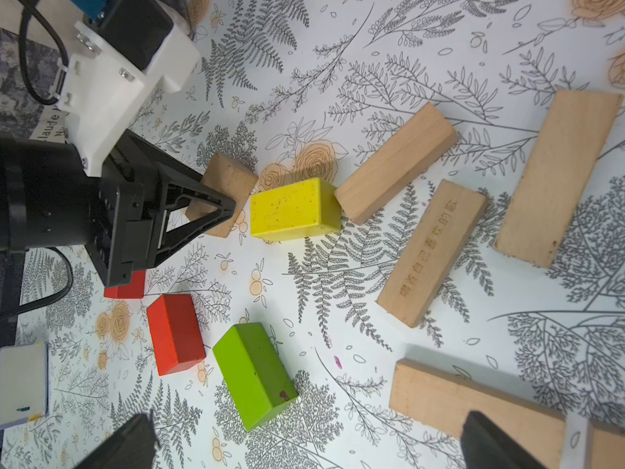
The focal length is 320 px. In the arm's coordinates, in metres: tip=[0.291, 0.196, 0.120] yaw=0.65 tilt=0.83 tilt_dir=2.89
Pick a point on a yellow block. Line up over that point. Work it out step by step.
Yellow block: pixel (294, 212)
Spot straight below the gripper: (405, 372)
Gap right in the picture: about -0.064 m
Gap up in the picture: about 0.090 m
Picture right, in the arm's axes = (cos(yaw), sin(yaw)) = (cos(0.65), sin(0.65)) = (0.796, 0.605)
Picture up, in the arm's axes = (-sin(yaw), cos(yaw)) = (-0.605, 0.796)
Move = gap right * picture right + gap up * picture up = -0.064 * (0.796, 0.605) + 0.090 * (-0.605, 0.796) = (-0.105, 0.033) m
Goal = tip + move = (0.291, 0.196) + (-0.105, 0.033) = (0.186, 0.229) m
Distance to move = sqrt((-0.105)^2 + 0.033^2) = 0.110 m
Lined up to begin with (within 0.02 m)? 0.110 >= 0.02, so no
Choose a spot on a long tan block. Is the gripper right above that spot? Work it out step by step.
Long tan block: pixel (574, 133)
Spot straight below the gripper: (405, 372)
Gap right in the picture: about 0.082 m
Gap up in the picture: about 0.107 m
Picture right, in the arm's axes = (cos(yaw), sin(yaw)) = (cos(0.65), sin(0.65)) = (0.796, 0.605)
Picture up, in the arm's axes = (-sin(yaw), cos(yaw)) = (-0.605, 0.796)
Move = gap right * picture right + gap up * picture up = 0.082 * (0.796, 0.605) + 0.107 * (-0.605, 0.796) = (0.001, 0.135) m
Goal = tip + move = (0.291, 0.196) + (0.001, 0.135) = (0.292, 0.331) m
Distance to move = sqrt(0.001^2 + 0.135^2) = 0.135 m
Lined up (within 0.02 m)? 0.135 >= 0.02, so no
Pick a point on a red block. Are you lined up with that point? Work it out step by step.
Red block: pixel (177, 342)
Spot straight below the gripper: (405, 372)
Gap right in the picture: about -0.190 m
Gap up in the picture: about 0.003 m
Picture right, in the arm's axes = (cos(yaw), sin(yaw)) = (cos(0.65), sin(0.65)) = (0.796, 0.605)
Picture up, in the arm's axes = (-sin(yaw), cos(yaw)) = (-0.605, 0.796)
Move = gap right * picture right + gap up * picture up = -0.190 * (0.796, 0.605) + 0.003 * (-0.605, 0.796) = (-0.153, -0.113) m
Goal = tip + move = (0.291, 0.196) + (-0.153, -0.113) = (0.138, 0.083) m
Distance to move = sqrt((-0.153)^2 + (-0.113)^2) = 0.190 m
Lined up (within 0.02 m)? 0.190 >= 0.02, so no
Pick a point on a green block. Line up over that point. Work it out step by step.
Green block: pixel (256, 377)
Spot straight below the gripper: (405, 372)
Gap right in the picture: about -0.095 m
Gap up in the picture: about -0.012 m
Picture right, in the arm's axes = (cos(yaw), sin(yaw)) = (cos(0.65), sin(0.65)) = (0.796, 0.605)
Picture up, in the arm's axes = (-sin(yaw), cos(yaw)) = (-0.605, 0.796)
Move = gap right * picture right + gap up * picture up = -0.095 * (0.796, 0.605) + (-0.012) * (-0.605, 0.796) = (-0.068, -0.067) m
Goal = tip + move = (0.291, 0.196) + (-0.068, -0.067) = (0.223, 0.129) m
Distance to move = sqrt((-0.068)^2 + (-0.067)^2) = 0.095 m
Lined up to begin with (within 0.02 m)? 0.095 >= 0.02, so no
